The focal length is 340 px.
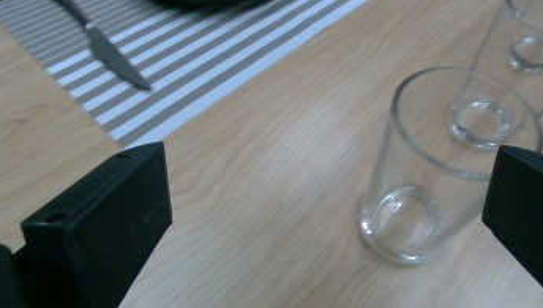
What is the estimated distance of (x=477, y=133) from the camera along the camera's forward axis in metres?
0.173

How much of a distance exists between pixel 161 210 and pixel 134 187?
0.047 ft

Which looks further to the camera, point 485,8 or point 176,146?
point 485,8

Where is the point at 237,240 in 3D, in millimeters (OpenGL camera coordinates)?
(-22, -57, -228)

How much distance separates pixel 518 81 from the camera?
0.200 m

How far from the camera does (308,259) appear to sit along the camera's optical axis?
0.716ft

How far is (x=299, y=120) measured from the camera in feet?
0.932

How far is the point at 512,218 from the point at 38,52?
1.344 ft

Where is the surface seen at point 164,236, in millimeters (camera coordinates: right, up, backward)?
(-70, -54, -233)

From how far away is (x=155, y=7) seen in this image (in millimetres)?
388

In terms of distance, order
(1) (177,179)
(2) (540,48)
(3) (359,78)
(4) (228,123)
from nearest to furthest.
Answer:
(2) (540,48) < (1) (177,179) < (4) (228,123) < (3) (359,78)

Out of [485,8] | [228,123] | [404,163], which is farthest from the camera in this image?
[485,8]

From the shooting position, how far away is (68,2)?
39.4 centimetres

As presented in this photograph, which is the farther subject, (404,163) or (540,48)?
(540,48)

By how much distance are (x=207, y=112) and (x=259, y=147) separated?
0.058m

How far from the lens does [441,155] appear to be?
0.654 feet

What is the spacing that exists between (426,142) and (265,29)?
22.5 centimetres

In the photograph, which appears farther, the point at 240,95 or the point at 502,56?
the point at 240,95

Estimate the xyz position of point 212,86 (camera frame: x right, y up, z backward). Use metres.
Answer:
(-0.053, 0.061, -0.311)

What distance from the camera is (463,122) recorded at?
17.6 cm

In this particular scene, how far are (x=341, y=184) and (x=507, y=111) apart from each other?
0.120 m

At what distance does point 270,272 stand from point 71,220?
6.66 inches

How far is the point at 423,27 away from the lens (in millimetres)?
351
